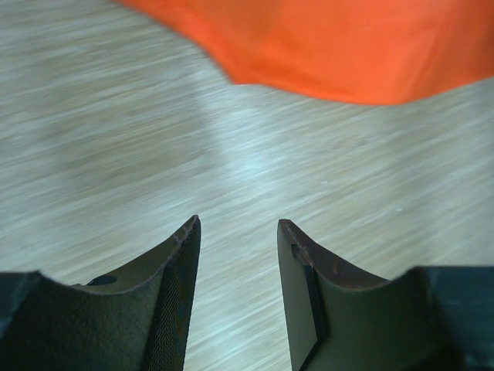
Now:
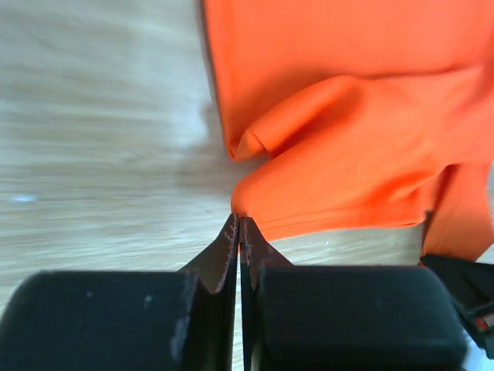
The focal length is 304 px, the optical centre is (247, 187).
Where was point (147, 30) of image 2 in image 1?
[81, 205]
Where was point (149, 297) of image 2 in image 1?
on the gripper
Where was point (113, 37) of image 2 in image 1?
[62, 221]
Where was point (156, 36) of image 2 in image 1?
[89, 205]
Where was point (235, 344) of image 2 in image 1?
[259, 367]
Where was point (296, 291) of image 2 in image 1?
on the gripper
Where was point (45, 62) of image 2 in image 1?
[30, 257]
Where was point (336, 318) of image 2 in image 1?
on the gripper
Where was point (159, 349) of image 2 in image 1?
on the gripper
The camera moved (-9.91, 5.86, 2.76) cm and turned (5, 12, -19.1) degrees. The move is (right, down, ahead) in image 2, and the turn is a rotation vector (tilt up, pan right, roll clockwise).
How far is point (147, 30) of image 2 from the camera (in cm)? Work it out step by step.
Match in image 1: (81, 205)
Lens distortion: small
With the camera's turn undone = (81, 205) rotated by (-5, -12, 19.1) degrees = (-14, 160)
Disparity in x = -14 - 147 = -161 px
Pixels from centre = -14 - 247 = -261 px
Depth = (focal length · move right - pixels from centre · move ahead) / disparity = (304 · (-9.91) - (-261) · 2.76) / (-161) = (-3012.64 - (-720.36)) / (-161) = -2292.28 / (-161) = 14.2 cm
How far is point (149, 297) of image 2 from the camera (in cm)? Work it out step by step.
Match in image 1: it moves with the camera, so can't triangulate
Depth by eye ≈ 3.2 cm
